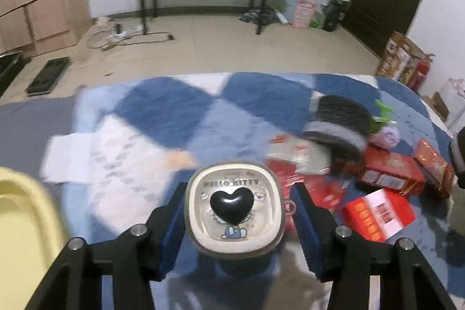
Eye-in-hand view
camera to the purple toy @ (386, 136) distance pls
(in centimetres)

22.0cm

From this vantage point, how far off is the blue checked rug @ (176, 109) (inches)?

10.4in

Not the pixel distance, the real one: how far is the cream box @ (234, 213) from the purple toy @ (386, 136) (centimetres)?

22.5cm

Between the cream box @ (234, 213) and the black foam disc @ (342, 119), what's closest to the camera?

the cream box

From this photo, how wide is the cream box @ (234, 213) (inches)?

1.6in

